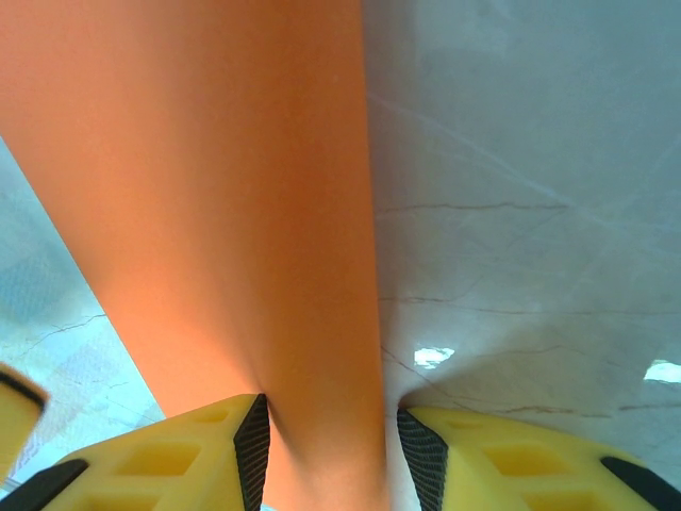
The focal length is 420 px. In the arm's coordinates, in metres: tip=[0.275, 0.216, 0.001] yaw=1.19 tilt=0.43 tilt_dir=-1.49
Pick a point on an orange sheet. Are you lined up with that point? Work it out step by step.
Orange sheet: pixel (185, 135)
Spot straight below the gripper: (342, 414)
Error right in the image ≈ -0.028 m
Error up in the image ≈ 0.059 m
Image right, in the arm's axes = (cos(yaw), sin(yaw)) = (cos(1.19), sin(1.19)) = (0.372, 0.928)
Image up, in the arm's axes = (-sin(yaw), cos(yaw)) = (-0.928, 0.372)
Move = error right · image right + error up · image up = -0.028 · (0.372, 0.928) + 0.059 · (-0.928, 0.372) = (-0.065, -0.004) m
New position = tip + move = (0.275, 0.216) + (-0.065, -0.004) = (0.210, 0.212) m
Length of the move = √((-0.065)² + (-0.004)²) = 0.065 m
Lined up (within 0.02 m)? 0.065 ≥ 0.02, so no
